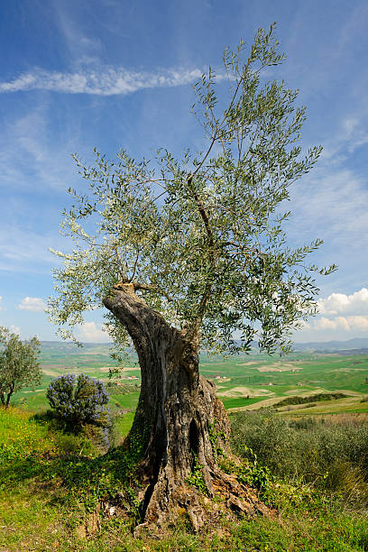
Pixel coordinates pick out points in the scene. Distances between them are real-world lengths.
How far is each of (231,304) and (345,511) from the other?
22.9 feet

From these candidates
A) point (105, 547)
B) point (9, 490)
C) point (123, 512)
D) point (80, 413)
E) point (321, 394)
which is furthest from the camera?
point (321, 394)

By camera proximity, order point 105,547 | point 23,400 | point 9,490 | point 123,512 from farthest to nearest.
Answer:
point 23,400 > point 9,490 > point 123,512 > point 105,547

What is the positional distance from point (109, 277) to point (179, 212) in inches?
238

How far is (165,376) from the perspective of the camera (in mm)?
9758

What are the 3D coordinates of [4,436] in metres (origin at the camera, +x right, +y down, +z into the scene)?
(-9.28, 8.30, 15.88)

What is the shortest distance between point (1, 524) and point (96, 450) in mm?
11389

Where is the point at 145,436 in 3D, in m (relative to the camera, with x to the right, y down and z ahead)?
(-1.33, 5.57, 10.66)

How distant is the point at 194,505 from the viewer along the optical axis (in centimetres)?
830

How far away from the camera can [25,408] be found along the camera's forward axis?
86.6ft

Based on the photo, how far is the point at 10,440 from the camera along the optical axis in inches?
613

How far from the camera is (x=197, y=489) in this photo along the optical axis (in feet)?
28.7

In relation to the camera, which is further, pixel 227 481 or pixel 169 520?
pixel 227 481

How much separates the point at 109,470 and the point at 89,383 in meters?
12.4

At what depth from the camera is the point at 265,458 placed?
1486 cm

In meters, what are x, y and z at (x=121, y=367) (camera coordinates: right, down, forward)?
(-3.34, 4.88, 16.34)

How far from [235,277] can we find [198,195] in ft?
9.86

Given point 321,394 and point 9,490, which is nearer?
point 9,490

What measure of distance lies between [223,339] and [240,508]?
4755 millimetres

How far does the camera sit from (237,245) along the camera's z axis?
976 centimetres

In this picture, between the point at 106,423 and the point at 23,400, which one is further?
the point at 23,400

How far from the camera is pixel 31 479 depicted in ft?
36.1

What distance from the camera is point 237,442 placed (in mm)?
15984
